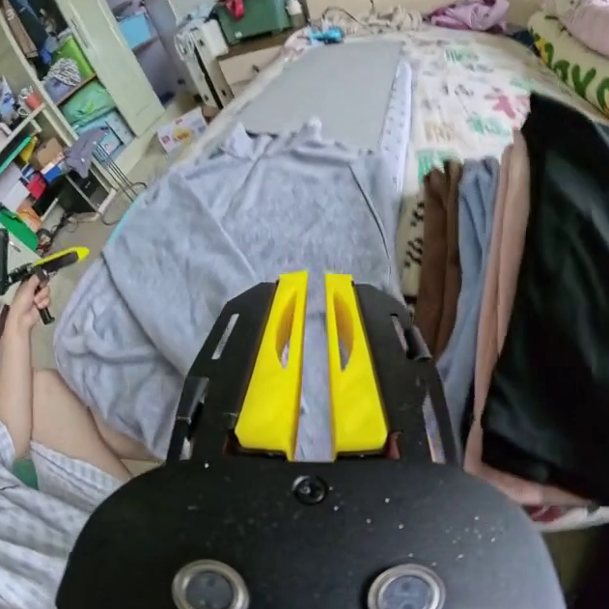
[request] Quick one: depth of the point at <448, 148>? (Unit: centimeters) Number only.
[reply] 44.4
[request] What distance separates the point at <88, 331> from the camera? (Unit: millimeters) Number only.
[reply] 411
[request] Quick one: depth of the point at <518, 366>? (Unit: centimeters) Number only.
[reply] 17.3
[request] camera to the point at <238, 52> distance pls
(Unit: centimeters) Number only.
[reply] 130.3
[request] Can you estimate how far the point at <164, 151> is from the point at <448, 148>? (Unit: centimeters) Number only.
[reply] 224.5
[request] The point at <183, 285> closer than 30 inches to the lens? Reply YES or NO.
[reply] YES
